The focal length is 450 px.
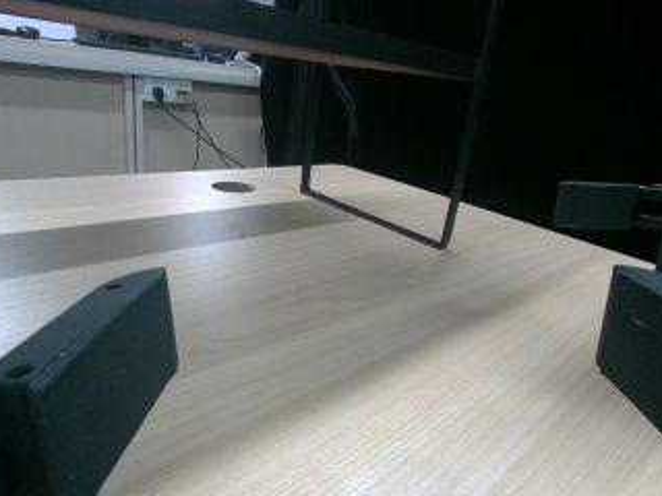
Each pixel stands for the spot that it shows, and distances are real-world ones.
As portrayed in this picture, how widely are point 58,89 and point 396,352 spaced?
1.603 m

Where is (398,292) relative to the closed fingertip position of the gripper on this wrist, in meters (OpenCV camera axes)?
(0.032, 0.024, 0.196)

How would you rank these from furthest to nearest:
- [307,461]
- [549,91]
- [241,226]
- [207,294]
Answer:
1. [549,91]
2. [241,226]
3. [207,294]
4. [307,461]

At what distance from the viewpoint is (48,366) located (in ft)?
0.202

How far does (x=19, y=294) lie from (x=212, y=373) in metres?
0.123

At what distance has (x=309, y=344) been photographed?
0.233 metres

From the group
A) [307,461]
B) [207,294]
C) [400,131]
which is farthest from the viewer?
[400,131]

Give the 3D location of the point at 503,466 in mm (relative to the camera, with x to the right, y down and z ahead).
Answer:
(67, 85, 171)

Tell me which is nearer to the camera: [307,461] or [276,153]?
[307,461]

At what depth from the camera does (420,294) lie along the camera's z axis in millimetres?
311

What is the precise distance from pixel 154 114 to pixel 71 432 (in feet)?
5.908

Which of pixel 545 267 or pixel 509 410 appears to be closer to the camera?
pixel 509 410

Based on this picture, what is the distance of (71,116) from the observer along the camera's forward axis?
149.4 cm

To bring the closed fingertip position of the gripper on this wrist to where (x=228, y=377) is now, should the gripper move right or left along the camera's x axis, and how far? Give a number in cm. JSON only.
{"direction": "left", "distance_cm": 6.0}

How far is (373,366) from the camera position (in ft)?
0.729

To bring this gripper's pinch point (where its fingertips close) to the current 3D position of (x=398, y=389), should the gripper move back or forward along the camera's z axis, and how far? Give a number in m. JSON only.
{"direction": "forward", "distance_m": 0.096}

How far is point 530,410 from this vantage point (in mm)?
206

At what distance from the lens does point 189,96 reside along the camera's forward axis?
1723mm

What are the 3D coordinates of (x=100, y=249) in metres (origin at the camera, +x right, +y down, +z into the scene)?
(-0.158, 0.001, 0.312)

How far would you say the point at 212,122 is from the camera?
1835 millimetres

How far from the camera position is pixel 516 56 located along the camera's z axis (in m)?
1.137

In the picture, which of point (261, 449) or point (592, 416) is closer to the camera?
point (261, 449)

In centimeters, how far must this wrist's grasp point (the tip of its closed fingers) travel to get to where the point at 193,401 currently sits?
11.4

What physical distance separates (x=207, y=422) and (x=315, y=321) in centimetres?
9.5

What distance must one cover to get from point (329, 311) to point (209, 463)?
0.127m

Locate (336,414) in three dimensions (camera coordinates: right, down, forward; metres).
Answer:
(0.002, 0.070, 0.187)

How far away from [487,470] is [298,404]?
3.09 inches
